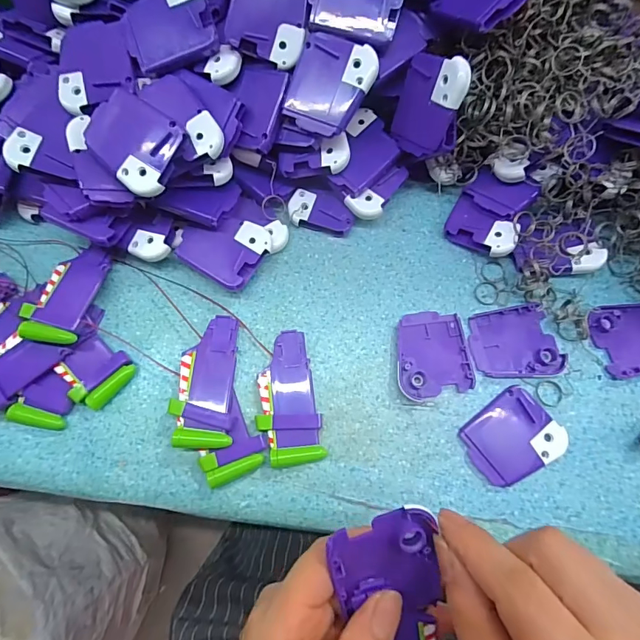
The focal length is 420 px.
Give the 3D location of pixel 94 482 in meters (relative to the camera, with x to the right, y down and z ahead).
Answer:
(-0.152, 0.109, 0.293)

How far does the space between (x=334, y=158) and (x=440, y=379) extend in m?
0.176

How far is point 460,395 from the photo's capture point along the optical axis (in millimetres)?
303

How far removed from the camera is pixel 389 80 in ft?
0.977

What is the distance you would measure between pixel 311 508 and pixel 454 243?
0.720ft

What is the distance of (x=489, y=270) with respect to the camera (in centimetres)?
32.7

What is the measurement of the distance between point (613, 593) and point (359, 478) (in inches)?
5.96

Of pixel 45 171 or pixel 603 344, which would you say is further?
pixel 603 344

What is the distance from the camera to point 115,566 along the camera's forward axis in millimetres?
648

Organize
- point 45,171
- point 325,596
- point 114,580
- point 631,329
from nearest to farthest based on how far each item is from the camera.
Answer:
point 325,596
point 45,171
point 631,329
point 114,580

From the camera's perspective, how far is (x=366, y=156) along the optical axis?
315 millimetres

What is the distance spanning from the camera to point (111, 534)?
2.245ft

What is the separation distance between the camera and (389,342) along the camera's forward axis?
315 millimetres

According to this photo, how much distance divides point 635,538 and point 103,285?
1.333ft

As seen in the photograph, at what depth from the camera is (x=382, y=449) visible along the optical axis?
29.6 centimetres

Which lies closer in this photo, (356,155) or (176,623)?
(356,155)

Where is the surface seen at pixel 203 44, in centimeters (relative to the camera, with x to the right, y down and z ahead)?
(-7.8, -18.4, 27.4)

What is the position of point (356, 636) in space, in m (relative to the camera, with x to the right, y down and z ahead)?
(0.016, 0.138, 0.193)

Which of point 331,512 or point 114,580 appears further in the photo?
point 114,580

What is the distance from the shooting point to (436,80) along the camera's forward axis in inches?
10.62

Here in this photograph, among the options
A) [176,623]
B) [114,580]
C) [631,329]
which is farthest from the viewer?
[114,580]

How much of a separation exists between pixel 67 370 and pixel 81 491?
8.3cm

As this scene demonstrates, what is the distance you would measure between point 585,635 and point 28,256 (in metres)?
0.402
